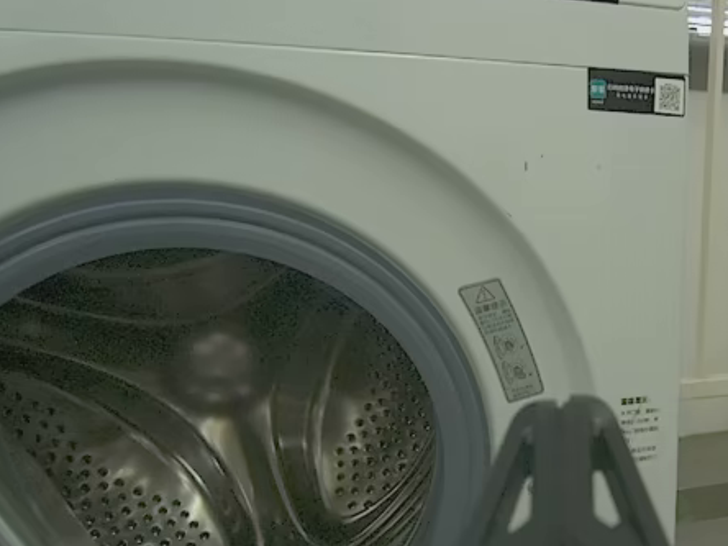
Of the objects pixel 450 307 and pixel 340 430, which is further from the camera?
pixel 340 430

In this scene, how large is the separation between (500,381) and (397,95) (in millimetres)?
171

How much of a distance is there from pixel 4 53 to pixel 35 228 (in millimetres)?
79

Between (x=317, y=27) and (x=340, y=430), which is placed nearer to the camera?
(x=317, y=27)

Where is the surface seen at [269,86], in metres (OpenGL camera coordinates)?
(-0.044, 0.091, -0.420)

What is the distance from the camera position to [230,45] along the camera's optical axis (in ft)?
1.345

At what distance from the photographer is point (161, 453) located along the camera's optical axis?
0.755 metres

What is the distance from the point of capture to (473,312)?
461mm

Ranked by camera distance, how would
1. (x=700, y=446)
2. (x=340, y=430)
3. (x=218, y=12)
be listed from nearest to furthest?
(x=218, y=12), (x=340, y=430), (x=700, y=446)

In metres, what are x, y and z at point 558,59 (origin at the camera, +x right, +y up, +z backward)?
(0.104, 0.117, -0.437)

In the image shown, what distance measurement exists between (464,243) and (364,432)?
0.328 meters

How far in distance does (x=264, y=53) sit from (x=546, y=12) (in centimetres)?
14.9

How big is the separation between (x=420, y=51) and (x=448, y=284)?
0.125 m

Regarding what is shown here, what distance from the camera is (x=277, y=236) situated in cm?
43.6

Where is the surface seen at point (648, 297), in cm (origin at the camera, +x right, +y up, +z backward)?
(16.4, -1.5, -45.8)

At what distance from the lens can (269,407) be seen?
0.759 m

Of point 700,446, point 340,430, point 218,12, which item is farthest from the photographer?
point 700,446

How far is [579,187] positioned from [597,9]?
101mm

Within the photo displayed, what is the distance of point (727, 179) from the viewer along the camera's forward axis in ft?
4.070

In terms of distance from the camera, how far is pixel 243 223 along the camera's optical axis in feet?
1.426

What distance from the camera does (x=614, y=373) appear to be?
0.463 meters

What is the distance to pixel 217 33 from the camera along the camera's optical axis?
1.350 ft

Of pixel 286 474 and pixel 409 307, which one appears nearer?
pixel 409 307
